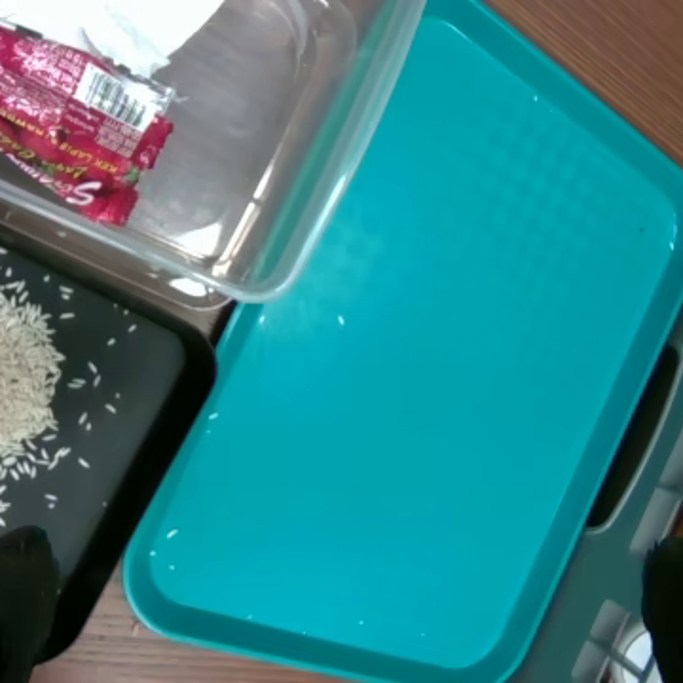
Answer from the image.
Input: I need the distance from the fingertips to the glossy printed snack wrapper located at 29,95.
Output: 0.260 meters
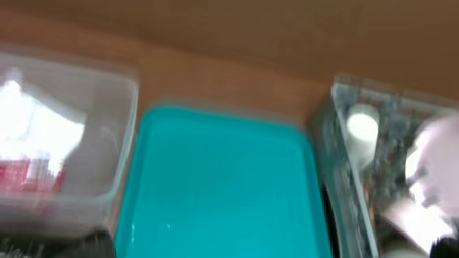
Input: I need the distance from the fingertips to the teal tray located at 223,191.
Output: 0.432 meters
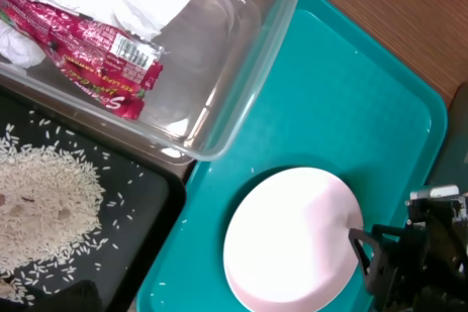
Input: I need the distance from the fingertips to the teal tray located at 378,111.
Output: 0.390 meters
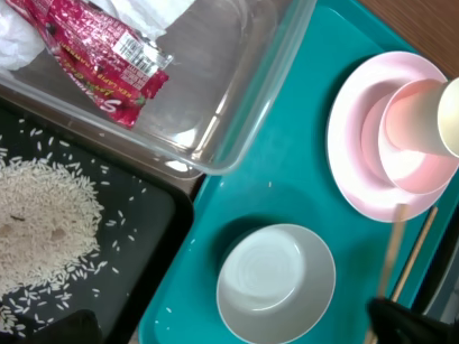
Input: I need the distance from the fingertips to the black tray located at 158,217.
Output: 0.265 meters
